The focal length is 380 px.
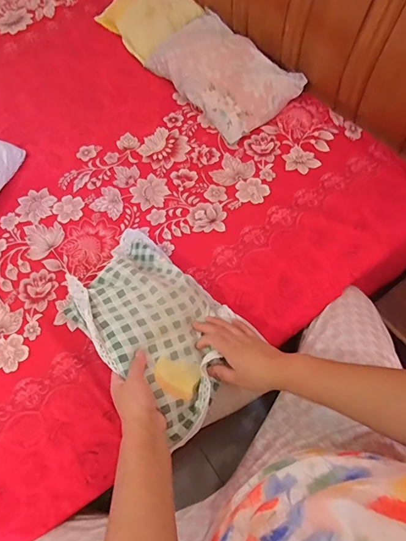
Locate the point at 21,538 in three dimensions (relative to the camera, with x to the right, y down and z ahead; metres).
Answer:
(-0.263, 0.388, 0.555)

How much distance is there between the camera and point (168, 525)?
0.417 m

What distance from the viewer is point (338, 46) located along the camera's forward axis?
79.5cm

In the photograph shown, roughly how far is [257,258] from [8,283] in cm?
50.5

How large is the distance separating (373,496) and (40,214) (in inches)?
30.61

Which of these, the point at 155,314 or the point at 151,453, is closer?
the point at 151,453

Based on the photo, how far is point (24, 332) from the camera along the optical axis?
0.715m

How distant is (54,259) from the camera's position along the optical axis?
0.785 metres

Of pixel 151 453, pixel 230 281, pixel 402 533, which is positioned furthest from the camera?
pixel 230 281

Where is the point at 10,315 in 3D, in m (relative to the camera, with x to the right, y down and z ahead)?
(-0.374, 0.086, 0.733)

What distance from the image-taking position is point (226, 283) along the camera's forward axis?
73.5 cm

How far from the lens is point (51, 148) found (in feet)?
3.005

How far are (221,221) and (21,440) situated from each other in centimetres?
53.8

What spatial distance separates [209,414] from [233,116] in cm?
63.9

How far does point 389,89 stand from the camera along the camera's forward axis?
0.773 m

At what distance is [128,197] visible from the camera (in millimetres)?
843

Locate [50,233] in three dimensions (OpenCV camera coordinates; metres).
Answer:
(-0.328, -0.079, 0.809)

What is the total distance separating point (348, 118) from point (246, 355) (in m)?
0.623

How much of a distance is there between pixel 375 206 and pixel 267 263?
25.2cm

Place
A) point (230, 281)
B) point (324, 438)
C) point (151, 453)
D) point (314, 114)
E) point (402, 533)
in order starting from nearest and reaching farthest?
point (402, 533) < point (151, 453) < point (324, 438) < point (230, 281) < point (314, 114)

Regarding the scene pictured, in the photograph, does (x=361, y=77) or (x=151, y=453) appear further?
(x=361, y=77)

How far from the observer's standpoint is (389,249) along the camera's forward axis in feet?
2.465
